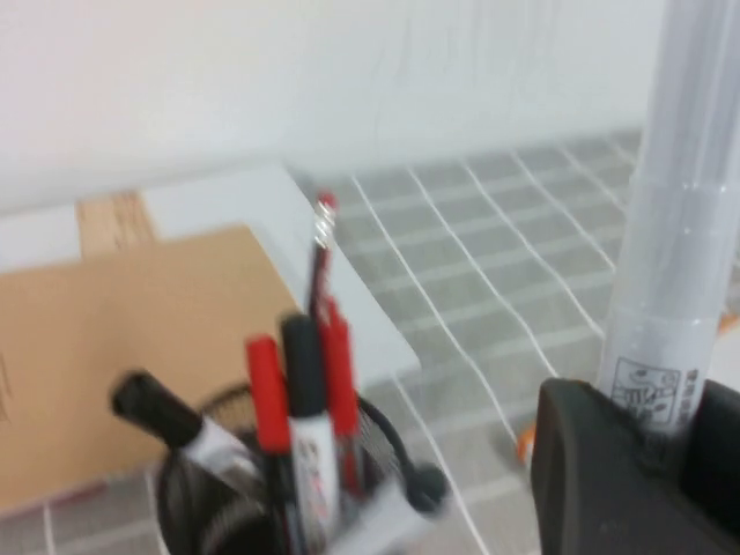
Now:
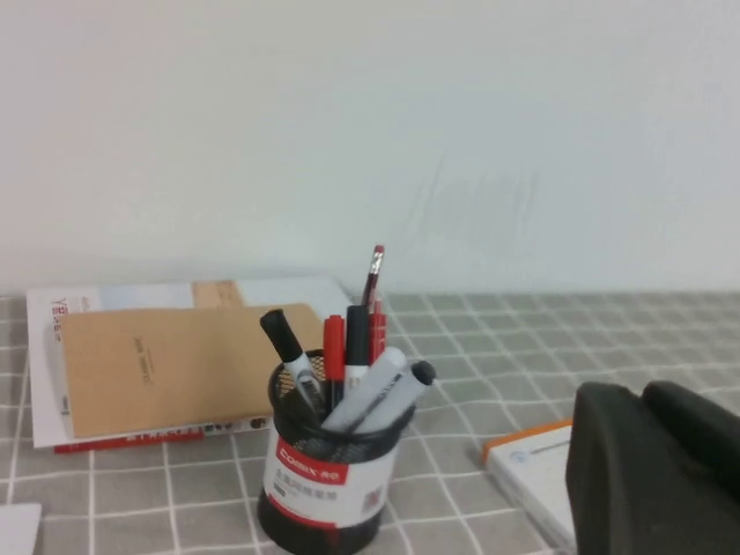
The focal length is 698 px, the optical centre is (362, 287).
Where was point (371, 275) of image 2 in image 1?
[319, 250]
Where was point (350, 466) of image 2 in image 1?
out of view
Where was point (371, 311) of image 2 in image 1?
[324, 319]
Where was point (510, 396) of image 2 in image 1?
[545, 327]
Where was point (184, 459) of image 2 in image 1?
[78, 531]
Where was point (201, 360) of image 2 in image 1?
[87, 359]
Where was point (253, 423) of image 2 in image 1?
hidden
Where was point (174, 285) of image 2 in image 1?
[49, 214]
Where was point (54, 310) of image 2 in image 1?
out of view
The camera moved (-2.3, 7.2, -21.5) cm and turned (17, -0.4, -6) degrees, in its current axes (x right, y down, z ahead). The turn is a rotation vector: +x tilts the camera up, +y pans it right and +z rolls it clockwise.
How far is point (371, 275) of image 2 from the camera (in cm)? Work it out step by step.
In image 1: (319, 250)
Lens distortion: small
Corrected for the turn = (319, 250) rotated by (-17, 0.4, 6) degrees = (316, 456)
Disparity in y = 456 - 275 = 181 px
Pixels from centre = 456 - 287 = 169 px
Depth = (focal length * move down - pixels from centre * move ahead) / disparity = (698 * 7.2 - 169 * (-21.5)) / 181 = (5025.6 - (-3633.5)) / 181 = 8659.1 / 181 = 47.8 cm
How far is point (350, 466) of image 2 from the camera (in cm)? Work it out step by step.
In image 1: out of view, so can't triangulate
Depth: about 41.5 cm
